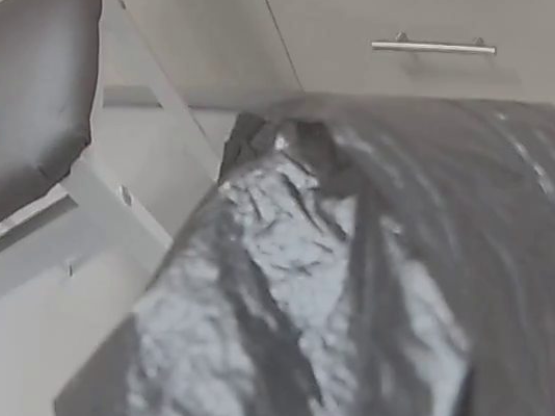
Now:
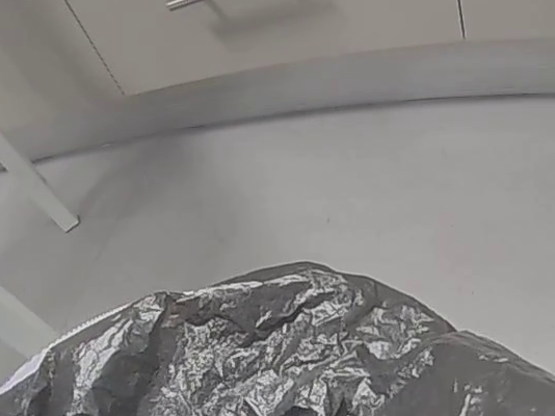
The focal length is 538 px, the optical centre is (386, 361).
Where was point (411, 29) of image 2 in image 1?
out of view
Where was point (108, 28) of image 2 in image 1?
[304, 37]
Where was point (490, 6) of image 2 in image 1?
out of view
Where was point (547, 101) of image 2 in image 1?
out of view
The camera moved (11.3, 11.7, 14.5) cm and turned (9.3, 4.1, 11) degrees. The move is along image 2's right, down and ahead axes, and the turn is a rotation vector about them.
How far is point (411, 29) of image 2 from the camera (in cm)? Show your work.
In image 1: out of view, so can't triangulate
Depth by eye ≈ 51.7 cm
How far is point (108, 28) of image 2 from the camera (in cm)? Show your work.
In image 1: (304, 37)
Lens distortion: too large to triangulate
Depth by eye ≈ 54.9 cm
